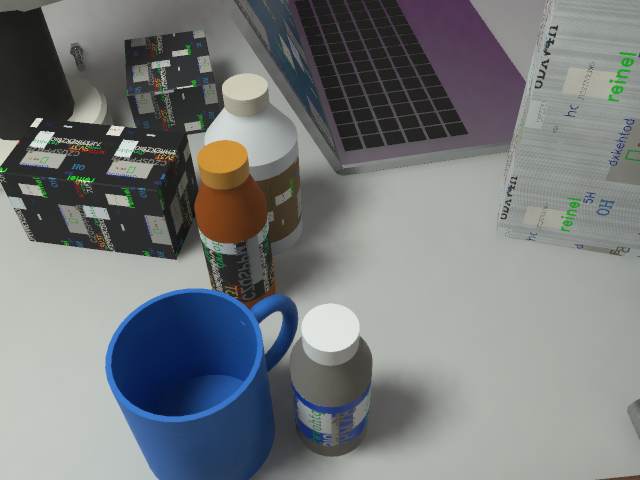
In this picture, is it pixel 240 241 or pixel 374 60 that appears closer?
pixel 240 241

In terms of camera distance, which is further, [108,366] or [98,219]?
[98,219]

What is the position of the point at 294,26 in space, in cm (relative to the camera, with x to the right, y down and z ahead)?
(-2.6, -22.1, 69.1)

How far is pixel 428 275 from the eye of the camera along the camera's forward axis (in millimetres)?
499

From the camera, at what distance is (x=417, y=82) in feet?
2.105

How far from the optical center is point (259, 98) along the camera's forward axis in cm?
43.0

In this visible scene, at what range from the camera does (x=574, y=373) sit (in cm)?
44.1

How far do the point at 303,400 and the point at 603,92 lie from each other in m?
0.260

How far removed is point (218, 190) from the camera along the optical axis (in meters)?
0.400

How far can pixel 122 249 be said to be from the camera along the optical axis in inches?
20.27

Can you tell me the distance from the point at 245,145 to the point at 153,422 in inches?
7.62

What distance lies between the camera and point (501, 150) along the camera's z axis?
586 millimetres

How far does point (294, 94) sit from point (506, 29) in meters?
0.338

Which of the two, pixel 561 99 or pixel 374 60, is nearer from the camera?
pixel 561 99

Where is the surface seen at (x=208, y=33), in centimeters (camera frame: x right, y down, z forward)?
(-12.2, -22.6, 73.3)

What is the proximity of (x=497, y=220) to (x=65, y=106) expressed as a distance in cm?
37.3

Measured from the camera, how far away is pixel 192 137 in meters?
0.613
